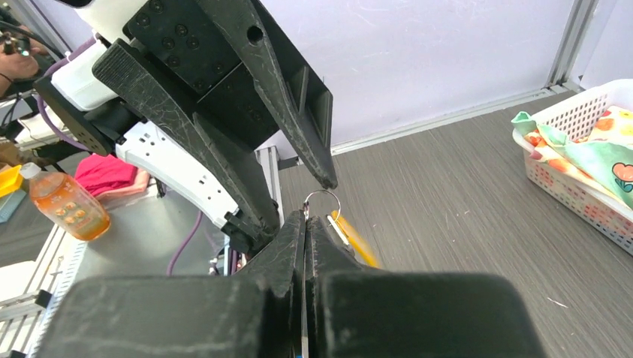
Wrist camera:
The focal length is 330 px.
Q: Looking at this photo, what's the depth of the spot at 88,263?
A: Roughly 27.2 inches.
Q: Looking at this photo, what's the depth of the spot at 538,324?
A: Roughly 17.4 inches.
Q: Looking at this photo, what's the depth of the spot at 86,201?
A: Roughly 27.2 inches.
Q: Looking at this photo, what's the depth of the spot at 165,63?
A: Roughly 6.8 inches.
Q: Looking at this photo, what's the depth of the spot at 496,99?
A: Roughly 32.5 inches.
